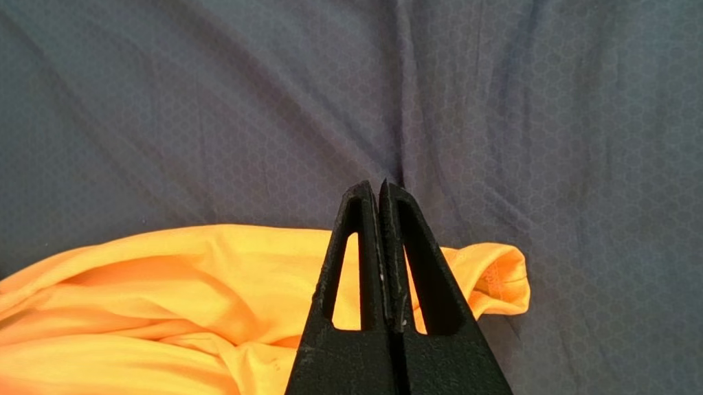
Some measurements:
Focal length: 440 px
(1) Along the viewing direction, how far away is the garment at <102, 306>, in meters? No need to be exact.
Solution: 0.28
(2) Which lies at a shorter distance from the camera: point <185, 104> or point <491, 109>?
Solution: point <491, 109>
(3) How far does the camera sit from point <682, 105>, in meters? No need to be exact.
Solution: 0.25
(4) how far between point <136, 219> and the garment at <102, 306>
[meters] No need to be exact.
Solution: 0.07
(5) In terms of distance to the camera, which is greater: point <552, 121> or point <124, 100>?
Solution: point <124, 100>
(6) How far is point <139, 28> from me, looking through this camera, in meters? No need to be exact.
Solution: 0.32
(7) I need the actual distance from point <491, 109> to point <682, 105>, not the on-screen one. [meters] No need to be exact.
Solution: 0.10
